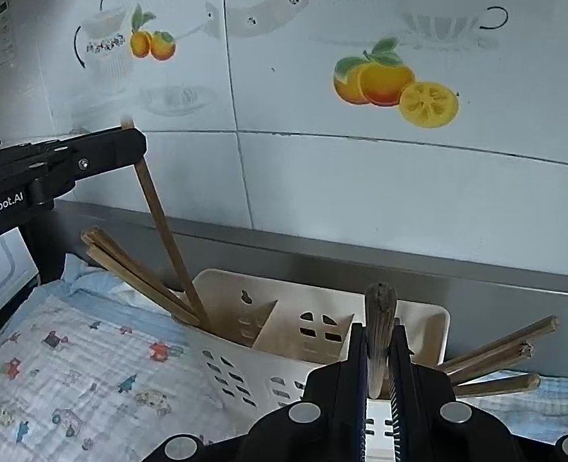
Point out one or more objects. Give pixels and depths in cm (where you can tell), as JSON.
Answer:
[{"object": "chopstick", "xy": [167, 237]}, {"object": "printed cloth", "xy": [84, 411], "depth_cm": 37.4}, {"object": "holder", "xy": [258, 347]}]

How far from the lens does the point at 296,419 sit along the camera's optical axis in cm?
7.6

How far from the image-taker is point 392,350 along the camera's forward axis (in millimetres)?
105

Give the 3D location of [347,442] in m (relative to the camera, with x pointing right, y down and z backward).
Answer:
(0.011, 0.042, -0.071)

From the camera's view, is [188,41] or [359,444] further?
[188,41]

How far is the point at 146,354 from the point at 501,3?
49.0 cm

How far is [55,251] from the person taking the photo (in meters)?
0.636

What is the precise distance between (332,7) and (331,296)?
0.219m

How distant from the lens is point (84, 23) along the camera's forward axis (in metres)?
0.379

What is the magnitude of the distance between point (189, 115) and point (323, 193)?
0.158 m

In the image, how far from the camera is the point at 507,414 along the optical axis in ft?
0.987

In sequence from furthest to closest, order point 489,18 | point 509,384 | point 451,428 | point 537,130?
point 537,130
point 489,18
point 509,384
point 451,428

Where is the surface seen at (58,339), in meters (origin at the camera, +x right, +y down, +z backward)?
(-0.321, 0.142, -0.473)

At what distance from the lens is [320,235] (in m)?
0.392

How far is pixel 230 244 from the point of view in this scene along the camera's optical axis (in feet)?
1.361

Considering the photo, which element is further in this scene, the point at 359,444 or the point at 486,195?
the point at 486,195

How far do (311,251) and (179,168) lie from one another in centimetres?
17.4

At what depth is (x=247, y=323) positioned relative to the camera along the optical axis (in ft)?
1.093
